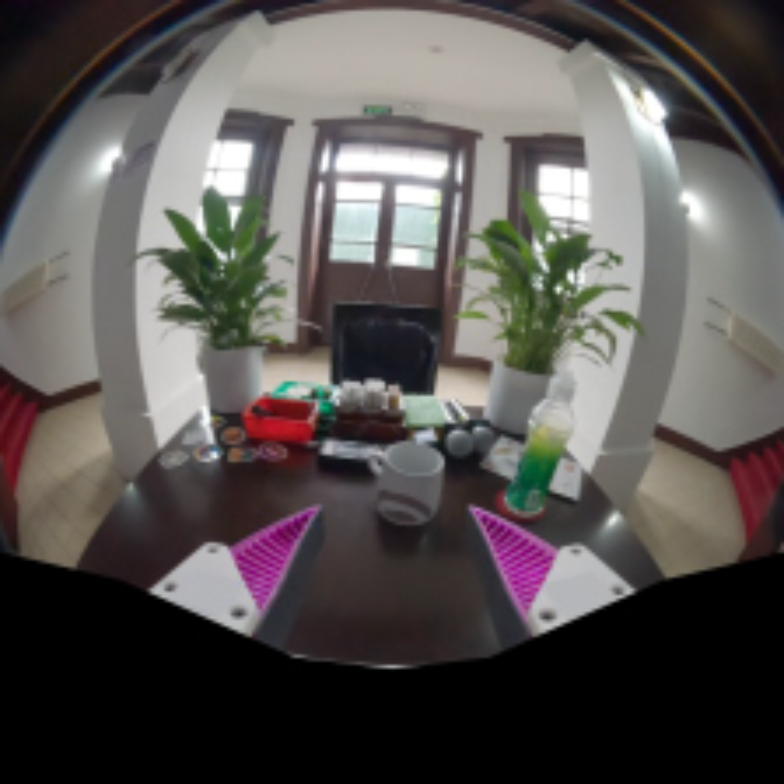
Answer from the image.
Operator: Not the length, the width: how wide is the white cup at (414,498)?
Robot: That'd be about 8.5 cm.
